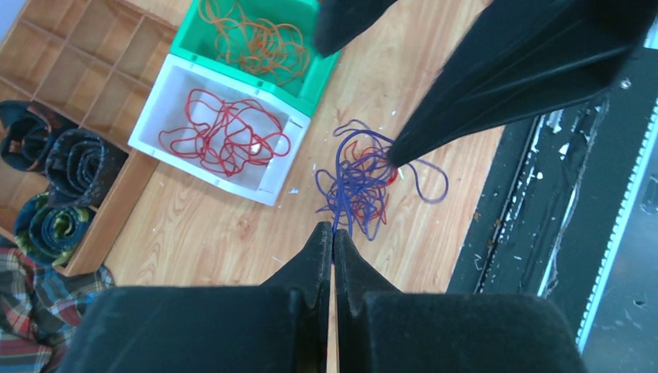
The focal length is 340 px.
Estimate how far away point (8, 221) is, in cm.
44.6
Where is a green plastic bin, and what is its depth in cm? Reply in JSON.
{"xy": [192, 46], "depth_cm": 41.4}
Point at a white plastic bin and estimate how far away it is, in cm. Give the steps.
Position in the image: (188, 78)
Edges: (148, 98), (292, 161)
Size in the image = sqrt((292 - 148)^2 + (161 - 98)^2) = 157 px
Real size ≈ 18.5 cm
Depth = focal length * real size / size in the image = 340 * 18.5 / 157 = 40.1 cm
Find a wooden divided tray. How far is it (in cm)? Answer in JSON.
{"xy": [85, 50], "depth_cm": 47.4}
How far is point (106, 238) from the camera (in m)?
0.45
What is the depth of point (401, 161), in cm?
12.8
